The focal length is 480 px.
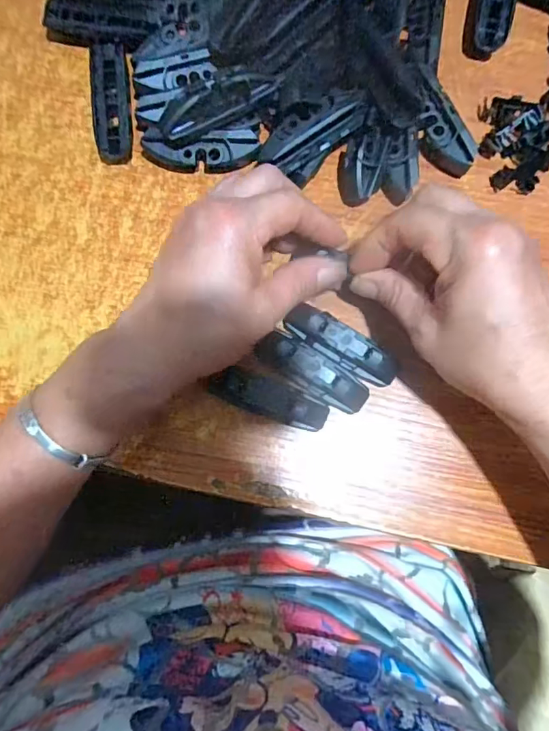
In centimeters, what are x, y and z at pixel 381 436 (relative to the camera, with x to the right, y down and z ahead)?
(6.5, 4.3, 29.3)

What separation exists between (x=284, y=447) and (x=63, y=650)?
0.19 metres

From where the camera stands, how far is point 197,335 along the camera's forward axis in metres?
0.23

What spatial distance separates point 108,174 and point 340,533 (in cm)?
31.1

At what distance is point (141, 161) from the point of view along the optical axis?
1.011ft

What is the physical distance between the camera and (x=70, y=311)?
298mm

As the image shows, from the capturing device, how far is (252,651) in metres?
0.26

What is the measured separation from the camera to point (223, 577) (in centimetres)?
32.9

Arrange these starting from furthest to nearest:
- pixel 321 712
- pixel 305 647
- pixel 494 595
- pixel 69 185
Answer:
pixel 494 595
pixel 69 185
pixel 305 647
pixel 321 712

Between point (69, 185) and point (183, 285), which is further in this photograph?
point (69, 185)

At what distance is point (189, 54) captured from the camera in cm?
29.6

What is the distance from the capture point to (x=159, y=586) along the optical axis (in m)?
0.33

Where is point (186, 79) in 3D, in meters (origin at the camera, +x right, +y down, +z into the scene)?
(-0.055, -0.178, 0.300)

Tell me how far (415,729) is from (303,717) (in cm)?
5.5

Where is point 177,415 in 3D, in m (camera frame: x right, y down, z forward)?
(-0.059, 0.030, 0.293)

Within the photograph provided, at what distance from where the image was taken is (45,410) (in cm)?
22.3

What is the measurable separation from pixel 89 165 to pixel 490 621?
0.55 metres

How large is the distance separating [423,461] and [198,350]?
6.01 inches

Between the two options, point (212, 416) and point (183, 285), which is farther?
point (212, 416)

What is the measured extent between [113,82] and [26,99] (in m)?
0.06

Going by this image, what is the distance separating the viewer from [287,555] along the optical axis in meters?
0.35

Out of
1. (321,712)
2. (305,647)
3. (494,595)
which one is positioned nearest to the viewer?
(321,712)

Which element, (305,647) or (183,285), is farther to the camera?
(305,647)
